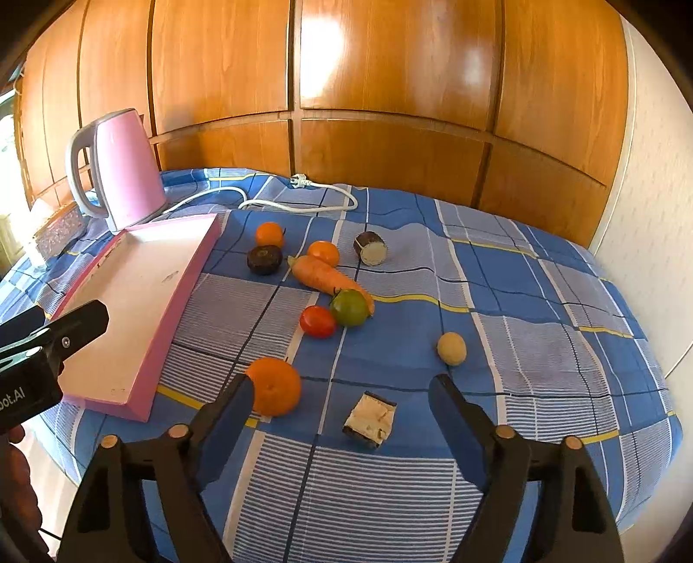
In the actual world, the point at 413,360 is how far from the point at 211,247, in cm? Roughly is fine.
~28 centimetres
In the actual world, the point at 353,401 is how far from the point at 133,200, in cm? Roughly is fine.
~50 centimetres
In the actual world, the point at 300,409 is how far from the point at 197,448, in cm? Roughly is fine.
~12 centimetres
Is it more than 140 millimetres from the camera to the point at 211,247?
Yes
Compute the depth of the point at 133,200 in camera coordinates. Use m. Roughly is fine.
Depth: 0.35 metres.
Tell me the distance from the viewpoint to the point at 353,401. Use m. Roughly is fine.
Its depth is about 0.18 metres.
